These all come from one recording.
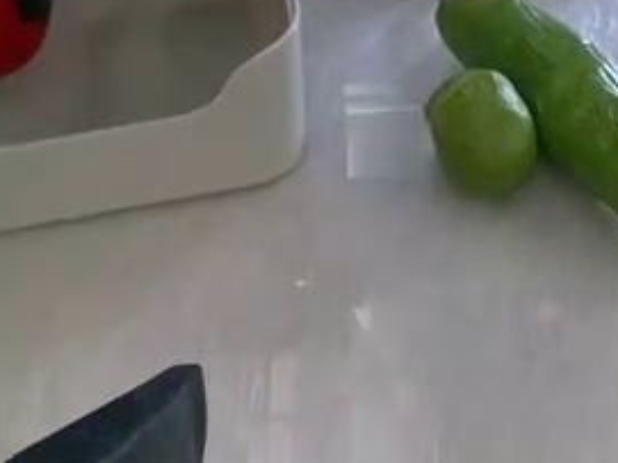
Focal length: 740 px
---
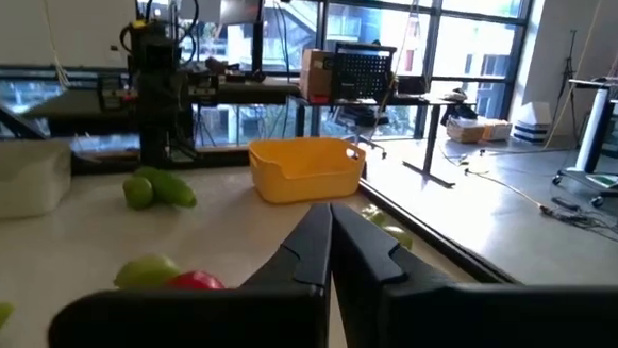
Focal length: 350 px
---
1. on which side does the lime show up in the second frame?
left
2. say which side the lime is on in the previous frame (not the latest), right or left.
right
